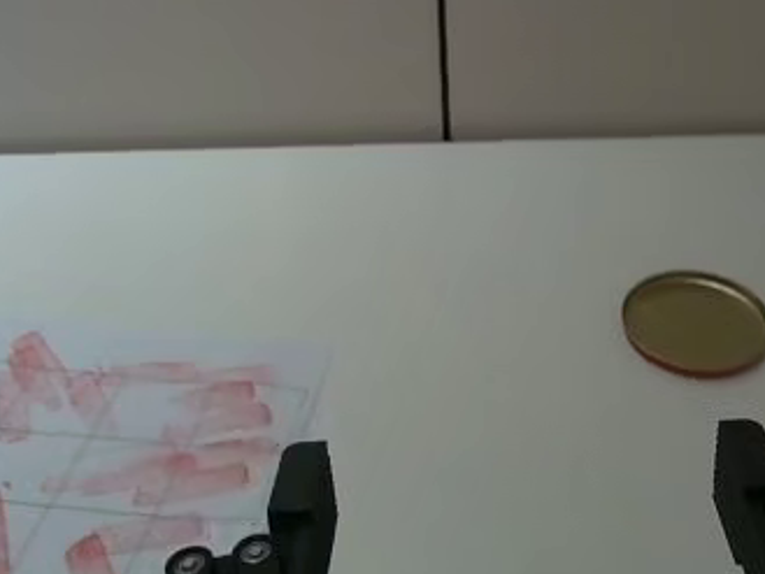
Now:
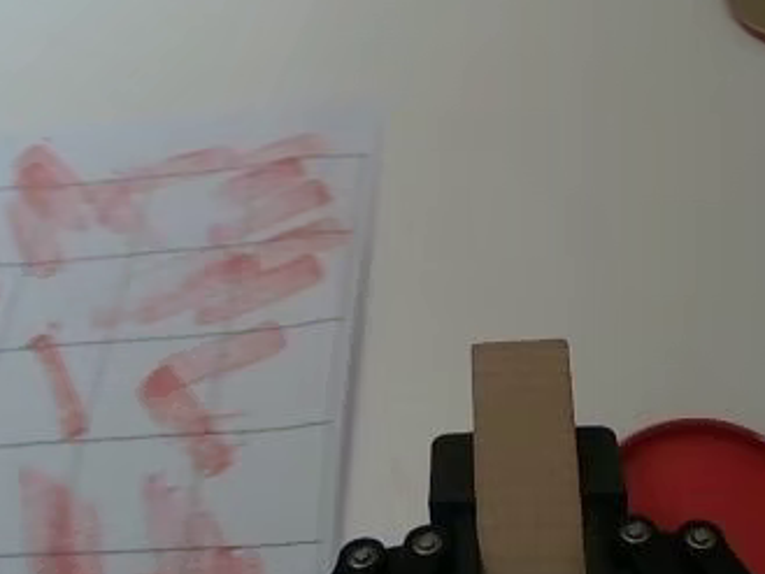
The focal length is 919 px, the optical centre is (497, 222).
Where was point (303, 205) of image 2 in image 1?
[247, 422]
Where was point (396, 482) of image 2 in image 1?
out of view
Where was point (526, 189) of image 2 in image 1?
[433, 442]
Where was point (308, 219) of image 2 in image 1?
[247, 434]
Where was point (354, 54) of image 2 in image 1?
[318, 309]
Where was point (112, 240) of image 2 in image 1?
[78, 421]
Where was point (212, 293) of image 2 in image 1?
[151, 481]
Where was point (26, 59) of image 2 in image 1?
[46, 261]
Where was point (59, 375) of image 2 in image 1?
out of view
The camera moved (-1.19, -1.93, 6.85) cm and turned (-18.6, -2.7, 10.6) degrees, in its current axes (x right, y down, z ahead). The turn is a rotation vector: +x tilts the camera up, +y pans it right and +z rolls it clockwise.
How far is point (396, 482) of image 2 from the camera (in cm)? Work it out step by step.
In image 1: out of view, so can't triangulate
Depth by eye ≈ 24.7 cm
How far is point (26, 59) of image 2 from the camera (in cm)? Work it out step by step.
In image 1: (46, 261)
Lens distortion: small
Corrected for the turn = (46, 261) rotated by (18.6, 2.7, -10.6) degrees = (75, 41)
Disparity in x = 75 - 26 = 49 px
Pixels from centre = 75 - 497 = -422 px
Depth = (focal length * move right - pixels from centre * move ahead) / disparity = (919 * (-1.19) - (-422) * 6.85) / 49 = (-1093.61 - (-2890.7)) / 49 = 1797.09 / 49 = 36.7 cm
